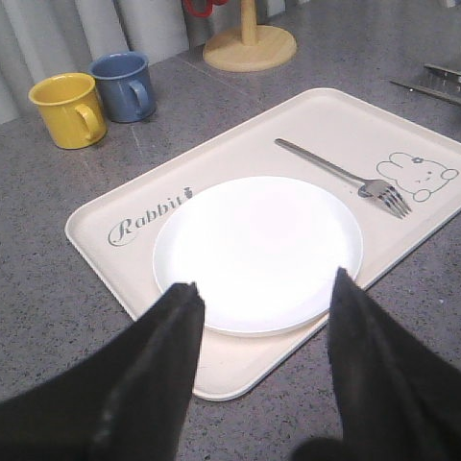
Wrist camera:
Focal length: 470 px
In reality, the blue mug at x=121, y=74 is 6 cm wide.
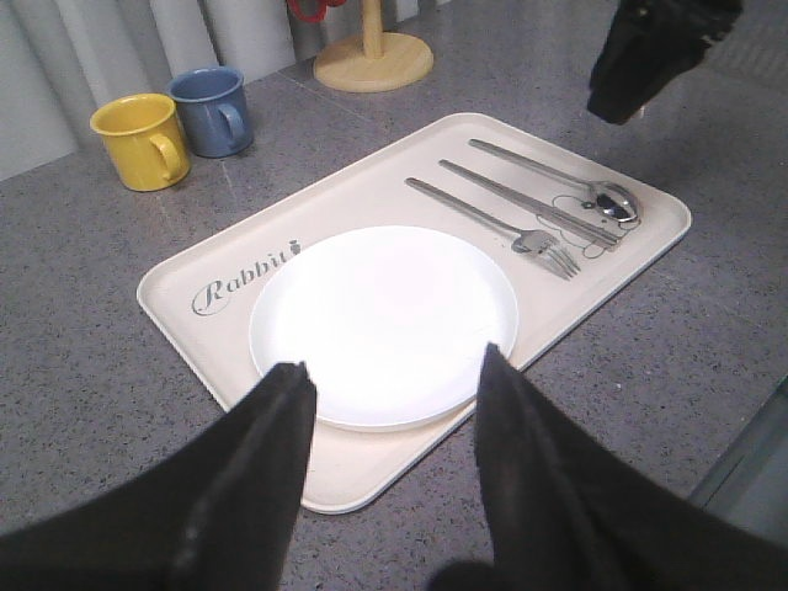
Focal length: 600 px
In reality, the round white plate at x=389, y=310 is 18 cm wide.
